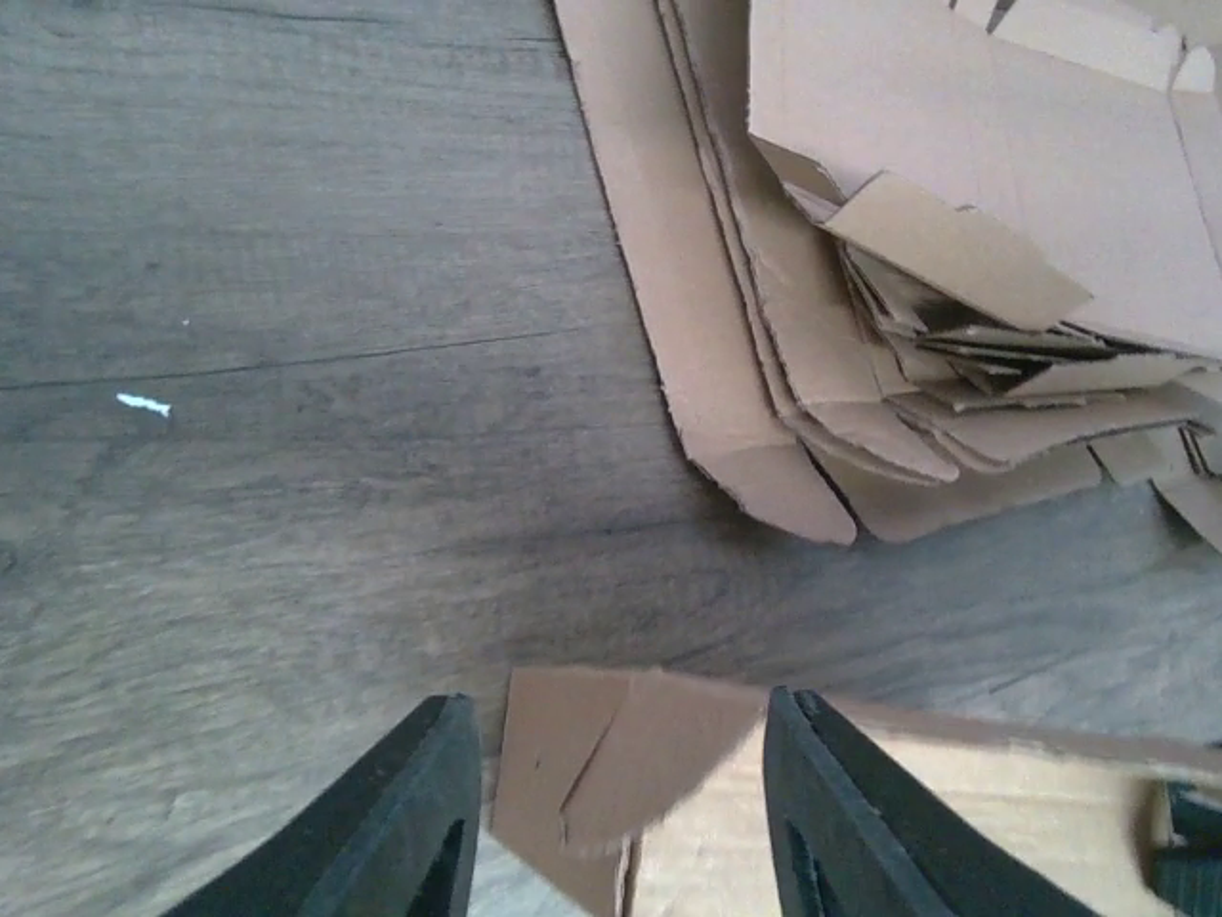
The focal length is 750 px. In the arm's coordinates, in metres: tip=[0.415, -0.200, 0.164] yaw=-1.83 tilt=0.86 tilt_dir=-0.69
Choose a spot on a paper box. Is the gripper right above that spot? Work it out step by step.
Paper box: at (631, 791)
Spot straight below the gripper: (407, 728)
Offset right in the image: about 0.022 m
Offset up in the image: about -0.011 m
Image right, in the arm's axes = (cos(yaw), sin(yaw)) = (cos(-1.83), sin(-1.83)) = (-0.256, -0.967)
Image up, in the arm's axes = (-sin(yaw), cos(yaw)) = (0.967, -0.256)
Move = offset right * image right + offset up * image up = 0.022 * (-0.256, -0.967) + (-0.011) * (0.967, -0.256) = (-0.016, -0.018) m
Target = tip + move = (0.415, -0.200) + (-0.016, -0.018) = (0.399, -0.218) m
Length of the move = sqrt((-0.016)^2 + (-0.018)^2) = 0.024 m
Lined up (within 0.02 m)? 0.024 >= 0.02, so no
